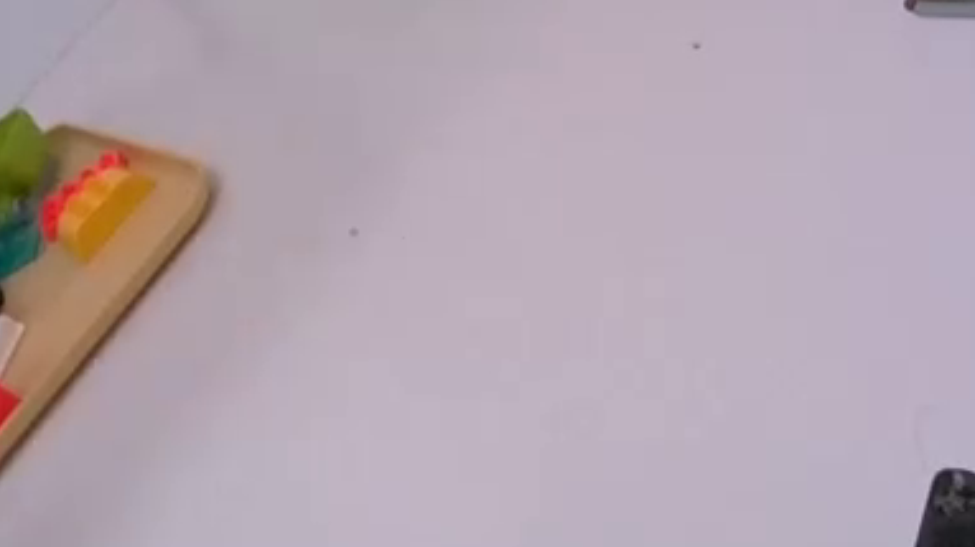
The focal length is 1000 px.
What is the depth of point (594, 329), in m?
0.348
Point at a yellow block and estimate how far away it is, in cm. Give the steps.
Pixel: (115, 192)
Edges: (64, 244), (134, 174)
Size in the image = sqrt((134 - 64)^2 + (244 - 174)^2) = 99 px
Actual size: about 5.7 cm
Distance = focal length * actual size / size in the image = 1000 * 5.7 / 99 = 57.6 cm
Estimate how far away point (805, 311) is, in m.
0.307
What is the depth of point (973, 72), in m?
0.334
